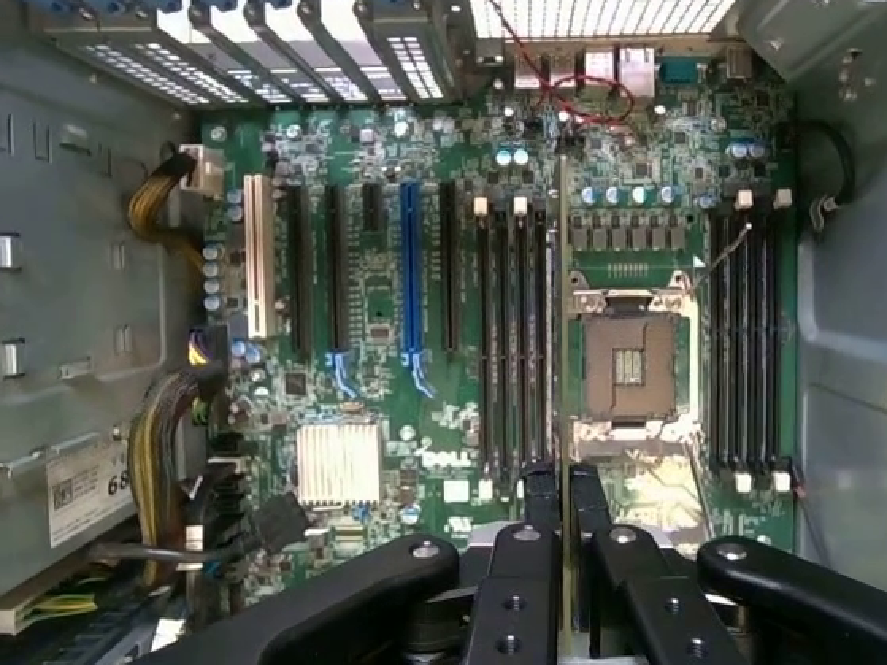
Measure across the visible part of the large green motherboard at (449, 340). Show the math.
Actual size ≈ 30.4 cm
Edges: (231, 357), (792, 315)
Size in the image = √((792 - 231)² + (357 - 315)²) = 563 px
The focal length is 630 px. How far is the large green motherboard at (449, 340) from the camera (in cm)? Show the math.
Depth = focal length × actual size / size in the image = 630 × 30.4 / 563 = 34.0 cm
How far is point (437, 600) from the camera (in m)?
0.097
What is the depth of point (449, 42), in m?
0.273
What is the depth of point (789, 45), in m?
0.260
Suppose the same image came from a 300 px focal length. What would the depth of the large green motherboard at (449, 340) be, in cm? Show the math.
Depth = focal length × actual size / size in the image = 300 × 30.4 / 563 = 16.2 cm
